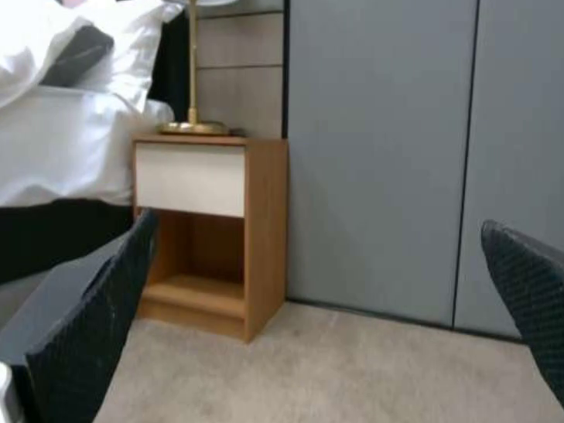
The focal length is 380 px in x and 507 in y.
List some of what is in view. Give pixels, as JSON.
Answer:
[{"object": "wooden nightstand", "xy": [210, 221]}]

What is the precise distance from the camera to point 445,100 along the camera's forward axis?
1.094 meters

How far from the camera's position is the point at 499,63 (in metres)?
1.038

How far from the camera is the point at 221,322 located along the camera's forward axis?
1099 mm

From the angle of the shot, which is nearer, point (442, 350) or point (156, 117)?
point (442, 350)

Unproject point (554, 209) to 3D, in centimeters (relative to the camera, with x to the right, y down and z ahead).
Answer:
(75.5, -0.3, 102.1)

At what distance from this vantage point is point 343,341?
3.514 ft

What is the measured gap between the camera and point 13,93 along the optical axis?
0.810 m

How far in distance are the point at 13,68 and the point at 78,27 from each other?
254mm

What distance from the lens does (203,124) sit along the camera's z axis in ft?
4.031

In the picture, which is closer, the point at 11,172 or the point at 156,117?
the point at 11,172

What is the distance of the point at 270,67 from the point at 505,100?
71.0cm

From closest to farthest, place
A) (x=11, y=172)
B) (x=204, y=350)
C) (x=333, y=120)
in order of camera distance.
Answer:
(x=11, y=172), (x=204, y=350), (x=333, y=120)

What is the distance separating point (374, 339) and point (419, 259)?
245 mm

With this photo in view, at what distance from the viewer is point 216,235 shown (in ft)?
4.503

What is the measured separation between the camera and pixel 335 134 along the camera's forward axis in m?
1.218

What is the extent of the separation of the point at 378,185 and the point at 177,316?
0.694 meters

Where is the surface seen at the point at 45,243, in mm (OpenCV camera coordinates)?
(-588, 61, 944)
